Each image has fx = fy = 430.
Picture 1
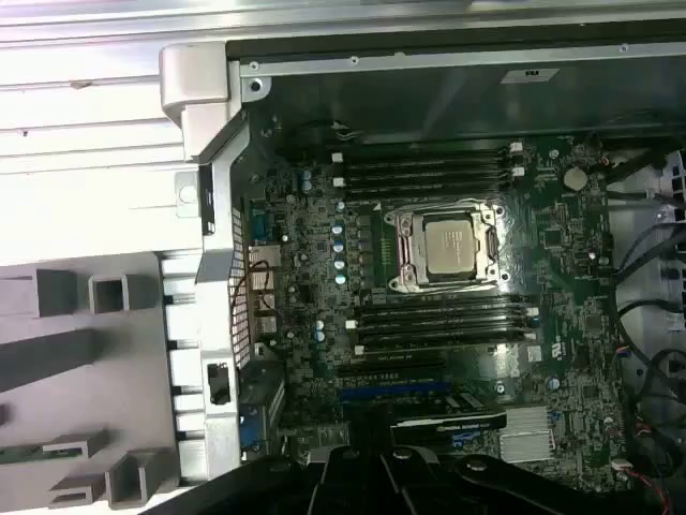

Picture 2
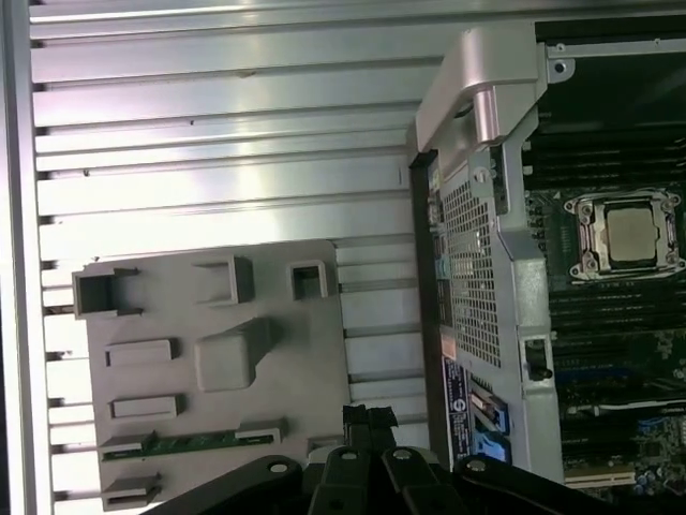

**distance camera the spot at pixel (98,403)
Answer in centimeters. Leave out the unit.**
35.7

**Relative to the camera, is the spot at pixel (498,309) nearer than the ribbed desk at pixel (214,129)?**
Yes.

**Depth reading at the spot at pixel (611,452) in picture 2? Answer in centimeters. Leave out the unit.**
35.1

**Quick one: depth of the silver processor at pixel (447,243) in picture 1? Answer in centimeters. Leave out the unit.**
35.2

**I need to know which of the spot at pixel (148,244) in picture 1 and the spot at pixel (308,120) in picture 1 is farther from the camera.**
spot at pixel (148,244) in picture 1

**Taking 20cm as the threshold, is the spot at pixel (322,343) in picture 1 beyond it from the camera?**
Yes.

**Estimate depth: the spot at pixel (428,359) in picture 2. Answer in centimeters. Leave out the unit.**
35.5

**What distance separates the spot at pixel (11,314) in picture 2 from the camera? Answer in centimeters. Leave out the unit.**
36.5

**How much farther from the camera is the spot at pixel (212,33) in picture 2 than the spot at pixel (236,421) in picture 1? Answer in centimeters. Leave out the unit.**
17.5

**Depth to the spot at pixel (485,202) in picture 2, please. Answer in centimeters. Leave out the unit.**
23.6

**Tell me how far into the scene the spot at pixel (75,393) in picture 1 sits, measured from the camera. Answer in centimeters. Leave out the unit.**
36.1

